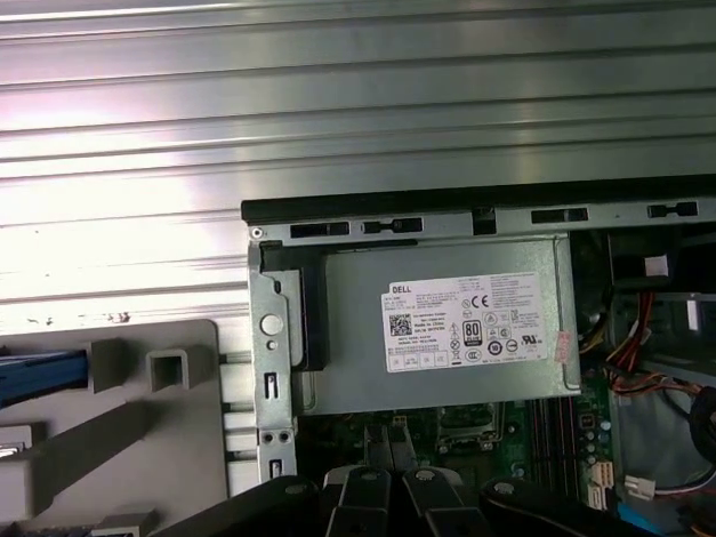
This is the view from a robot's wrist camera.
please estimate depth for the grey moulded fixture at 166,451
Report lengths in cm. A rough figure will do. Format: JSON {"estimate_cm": 36}
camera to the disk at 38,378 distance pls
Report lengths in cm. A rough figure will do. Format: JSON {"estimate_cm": 28}
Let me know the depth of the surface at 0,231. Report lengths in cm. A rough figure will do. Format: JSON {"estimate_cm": 37}
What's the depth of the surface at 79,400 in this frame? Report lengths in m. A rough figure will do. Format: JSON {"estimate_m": 0.36}
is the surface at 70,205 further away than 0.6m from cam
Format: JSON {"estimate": false}
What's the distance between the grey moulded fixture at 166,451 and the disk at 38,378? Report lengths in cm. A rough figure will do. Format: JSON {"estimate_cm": 12}
